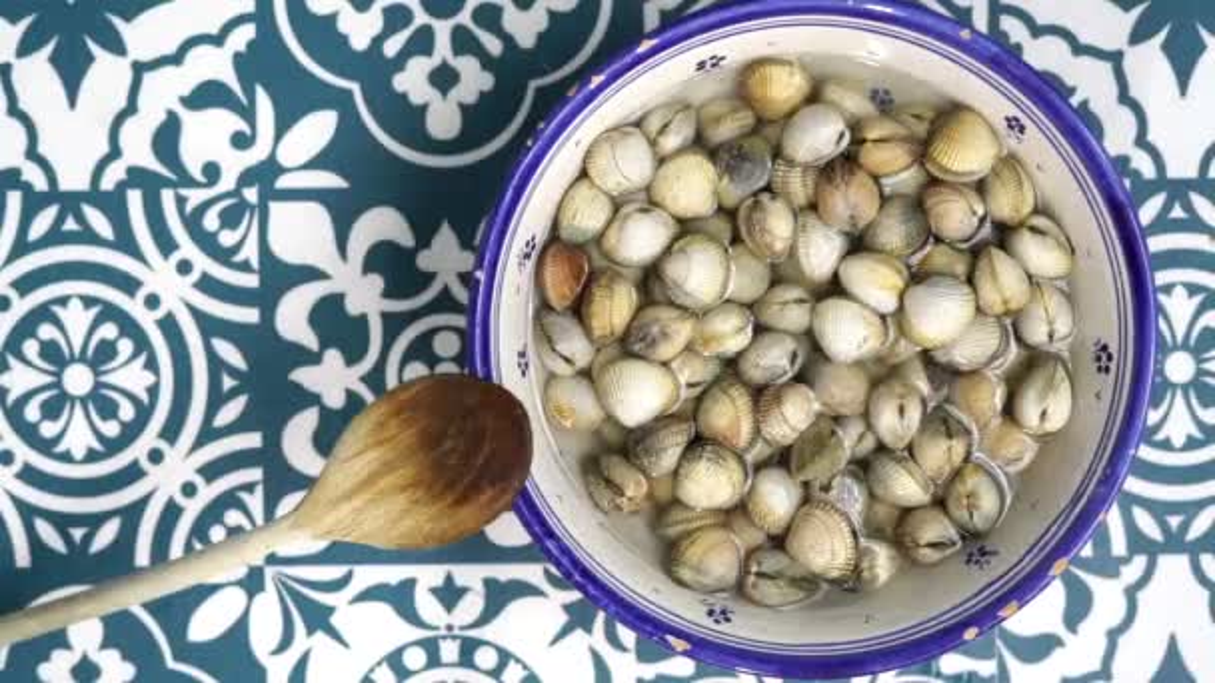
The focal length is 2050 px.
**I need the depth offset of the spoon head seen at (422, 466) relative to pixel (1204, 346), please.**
-0.103 metres

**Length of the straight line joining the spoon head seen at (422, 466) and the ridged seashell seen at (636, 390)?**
0.093 metres

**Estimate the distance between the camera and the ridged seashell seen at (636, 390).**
0.694 metres

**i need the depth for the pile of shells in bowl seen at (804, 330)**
0.710 metres

